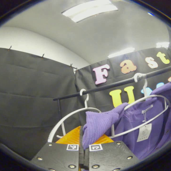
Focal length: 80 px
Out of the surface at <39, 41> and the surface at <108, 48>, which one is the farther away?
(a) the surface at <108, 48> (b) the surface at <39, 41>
(a)
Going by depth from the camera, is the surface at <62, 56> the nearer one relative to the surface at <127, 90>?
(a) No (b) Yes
(a)
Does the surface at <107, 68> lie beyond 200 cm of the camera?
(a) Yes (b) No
(b)
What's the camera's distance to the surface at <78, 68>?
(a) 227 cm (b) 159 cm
(b)
